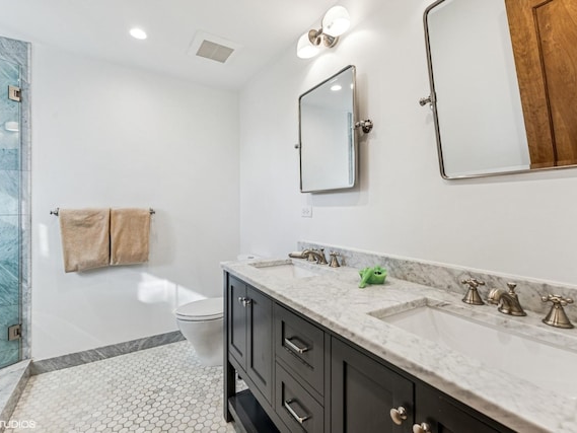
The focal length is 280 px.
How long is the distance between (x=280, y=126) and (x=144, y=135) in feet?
3.89

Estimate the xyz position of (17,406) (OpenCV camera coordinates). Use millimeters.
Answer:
(-1626, 1136, 1600)

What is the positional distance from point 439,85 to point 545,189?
54 centimetres

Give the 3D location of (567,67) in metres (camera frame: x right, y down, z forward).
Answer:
(0.80, -0.43, 0.84)

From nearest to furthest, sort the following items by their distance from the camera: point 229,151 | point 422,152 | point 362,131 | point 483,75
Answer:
1. point 483,75
2. point 422,152
3. point 362,131
4. point 229,151

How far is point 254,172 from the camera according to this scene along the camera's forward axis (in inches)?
101

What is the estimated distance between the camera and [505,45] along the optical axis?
0.97m

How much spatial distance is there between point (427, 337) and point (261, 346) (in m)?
0.66

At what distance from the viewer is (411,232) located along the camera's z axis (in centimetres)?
128

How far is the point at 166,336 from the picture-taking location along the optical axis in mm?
2414

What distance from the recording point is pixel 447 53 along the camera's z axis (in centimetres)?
112

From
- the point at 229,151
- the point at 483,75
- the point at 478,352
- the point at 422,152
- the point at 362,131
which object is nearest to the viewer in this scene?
the point at 478,352

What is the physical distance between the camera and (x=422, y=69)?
3.99 feet

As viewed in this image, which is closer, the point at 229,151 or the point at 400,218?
the point at 400,218

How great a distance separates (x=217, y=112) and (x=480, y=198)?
2.36 meters

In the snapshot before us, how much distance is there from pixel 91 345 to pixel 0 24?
7.61 feet

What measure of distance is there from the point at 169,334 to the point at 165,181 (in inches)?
53.7

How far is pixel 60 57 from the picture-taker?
203 cm

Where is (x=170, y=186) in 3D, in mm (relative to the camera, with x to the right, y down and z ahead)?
(-1066, -276, 2469)

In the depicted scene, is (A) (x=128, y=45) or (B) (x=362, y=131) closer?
(B) (x=362, y=131)

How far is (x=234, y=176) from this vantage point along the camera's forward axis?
2801 millimetres

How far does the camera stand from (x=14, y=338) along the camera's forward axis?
74.4 inches

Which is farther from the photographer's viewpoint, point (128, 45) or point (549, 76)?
point (128, 45)
